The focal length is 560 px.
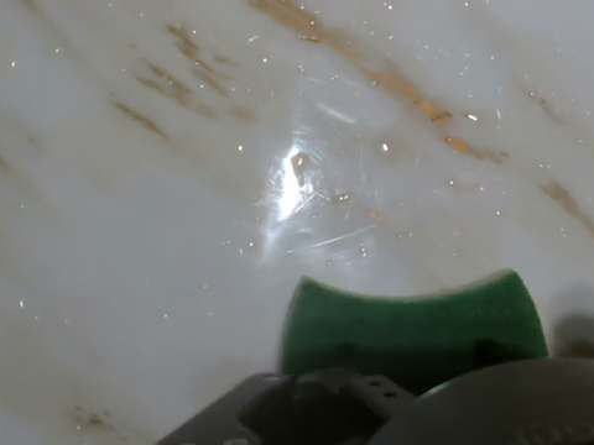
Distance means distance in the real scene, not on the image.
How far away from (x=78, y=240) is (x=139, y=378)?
6.2cm

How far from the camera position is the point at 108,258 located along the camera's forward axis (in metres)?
0.236

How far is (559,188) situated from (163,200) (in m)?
0.167

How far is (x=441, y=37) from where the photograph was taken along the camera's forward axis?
240mm

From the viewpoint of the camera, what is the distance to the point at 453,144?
23.6 centimetres

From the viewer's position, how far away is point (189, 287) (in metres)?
0.234

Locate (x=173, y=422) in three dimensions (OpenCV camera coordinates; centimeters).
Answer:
(-5.0, 8.1, 23.0)

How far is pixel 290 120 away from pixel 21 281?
0.424 ft

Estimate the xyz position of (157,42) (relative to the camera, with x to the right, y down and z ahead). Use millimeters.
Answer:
(-59, -77, 243)

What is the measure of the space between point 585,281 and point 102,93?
21.8 centimetres

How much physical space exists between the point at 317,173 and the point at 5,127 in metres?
0.132

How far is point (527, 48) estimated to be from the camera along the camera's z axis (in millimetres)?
238

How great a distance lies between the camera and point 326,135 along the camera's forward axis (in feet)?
0.780

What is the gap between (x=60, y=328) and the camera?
23.4 centimetres

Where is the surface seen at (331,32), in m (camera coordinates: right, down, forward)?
(0.015, -0.082, 0.242)

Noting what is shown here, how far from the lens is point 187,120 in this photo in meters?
0.240

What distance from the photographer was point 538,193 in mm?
233

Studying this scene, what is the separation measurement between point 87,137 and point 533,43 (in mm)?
195
